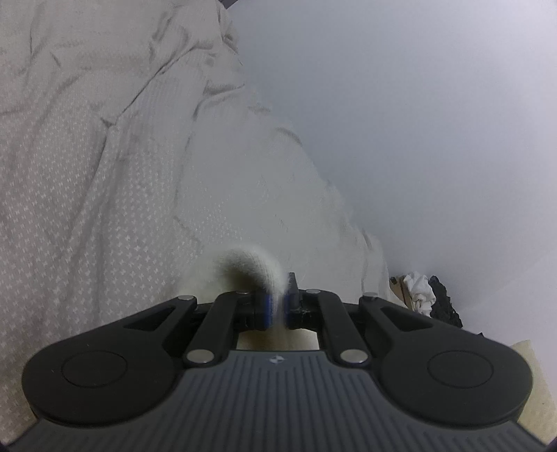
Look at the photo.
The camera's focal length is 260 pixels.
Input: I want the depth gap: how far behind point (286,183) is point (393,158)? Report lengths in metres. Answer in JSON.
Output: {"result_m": 0.603}
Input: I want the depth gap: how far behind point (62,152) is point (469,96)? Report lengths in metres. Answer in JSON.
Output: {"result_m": 0.682}
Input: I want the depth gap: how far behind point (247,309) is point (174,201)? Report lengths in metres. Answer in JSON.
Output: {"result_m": 0.103}
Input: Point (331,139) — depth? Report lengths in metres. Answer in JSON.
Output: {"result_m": 1.050}
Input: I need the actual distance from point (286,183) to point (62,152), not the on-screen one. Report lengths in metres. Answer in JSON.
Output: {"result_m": 0.318}
